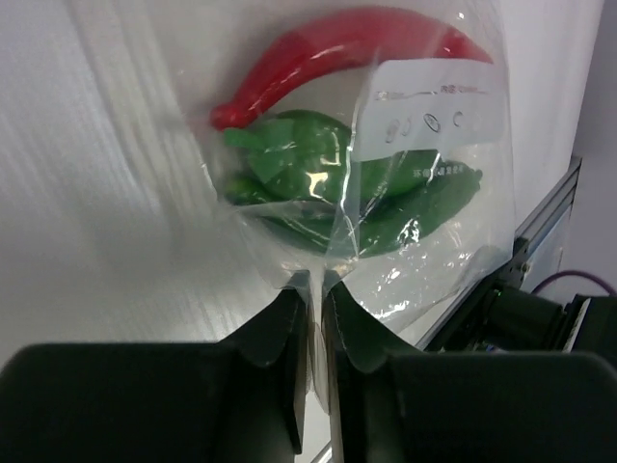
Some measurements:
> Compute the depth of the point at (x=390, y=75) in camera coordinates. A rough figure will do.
~0.13 m
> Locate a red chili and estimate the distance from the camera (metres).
(x=337, y=43), 0.13 m
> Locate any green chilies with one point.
(x=386, y=203)
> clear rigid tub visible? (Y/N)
N
